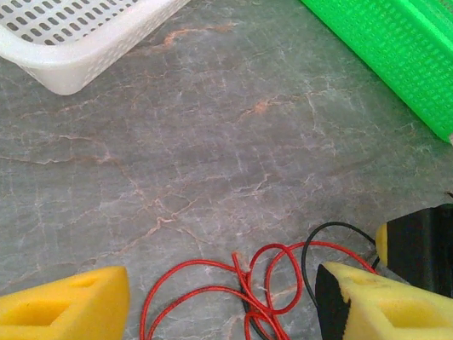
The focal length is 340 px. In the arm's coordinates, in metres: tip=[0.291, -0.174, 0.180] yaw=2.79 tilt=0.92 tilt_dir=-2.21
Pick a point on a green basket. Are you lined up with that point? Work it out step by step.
Green basket: at (410, 11)
Spot straight below the gripper: (141, 296)
Offset right in the picture ≈ 0.210 m
Offset up in the picture ≈ 0.238 m
Picture right, in the arm's axes = (cos(yaw), sin(yaw)) = (cos(2.79), sin(2.79)) = (-0.939, 0.344)
Picture up, in the arm's axes = (-sin(yaw), cos(yaw)) = (-0.344, -0.939)
Move = offset right × picture right + offset up × picture up = 0.210 × (-0.939, 0.344) + 0.238 × (-0.344, -0.939) = (-0.279, -0.151) m
New position = tip + move = (0.291, -0.174) + (-0.279, -0.151) = (0.012, -0.325) m
Length of the move = √((-0.279)² + (-0.151)²) = 0.317 m
Lined up (within 0.02 m)? 0.317 ≥ 0.02, so no
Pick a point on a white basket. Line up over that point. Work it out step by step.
White basket: at (60, 14)
Spot straight below the gripper: (141, 296)
Offset right in the picture ≈ -0.092 m
Offset up in the picture ≈ 0.234 m
Picture right, in the arm's axes = (cos(yaw), sin(yaw)) = (cos(2.79), sin(2.79)) = (-0.939, 0.344)
Picture up, in the arm's axes = (-sin(yaw), cos(yaw)) = (-0.344, -0.939)
Move = offset right × picture right + offset up × picture up = -0.092 × (-0.939, 0.344) + 0.234 × (-0.344, -0.939) = (0.006, -0.251) m
New position = tip + move = (0.291, -0.174) + (0.006, -0.251) = (0.297, -0.425) m
Length of the move = √(0.006² + (-0.251)²) = 0.251 m
Lined up before the move (within 0.02 m)? 0.251 ≥ 0.02, so no
